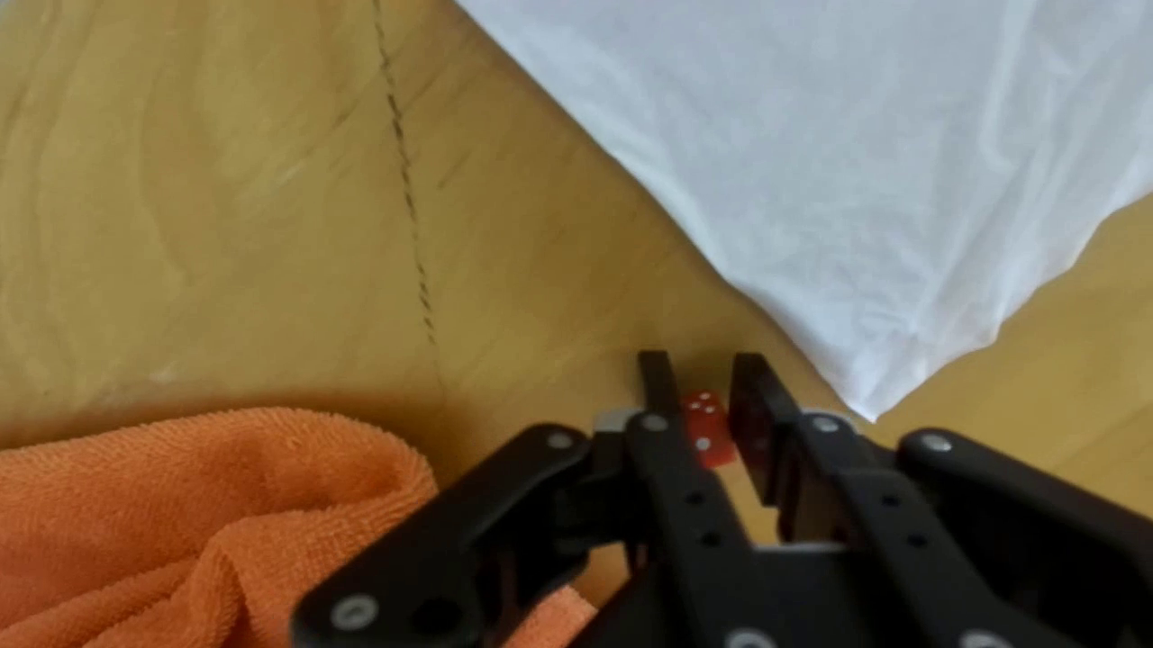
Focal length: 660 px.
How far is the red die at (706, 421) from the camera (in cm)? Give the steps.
Real size ~ 2.0 cm
Opposite edges: (698, 390), (718, 466)
Size in the image = sqrt((718 - 698)**2 + (466 - 390)**2) = 79 px
Distance = focal length * real size / size in the image = 660 * 2.0 / 79 = 16.7 cm
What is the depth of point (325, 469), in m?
0.166
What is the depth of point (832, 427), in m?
0.126
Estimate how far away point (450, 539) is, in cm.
9.4
